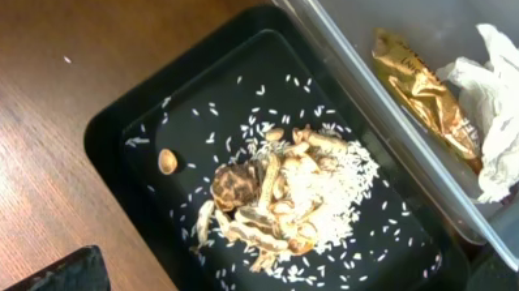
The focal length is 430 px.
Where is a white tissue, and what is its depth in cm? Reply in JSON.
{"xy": [517, 98], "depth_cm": 31.3}
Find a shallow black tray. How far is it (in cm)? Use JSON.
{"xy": [256, 51], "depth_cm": 36.2}
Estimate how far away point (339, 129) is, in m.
0.358
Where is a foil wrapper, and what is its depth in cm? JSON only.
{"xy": [407, 77], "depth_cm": 33.4}
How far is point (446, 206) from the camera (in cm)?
33.5
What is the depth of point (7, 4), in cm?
36.9
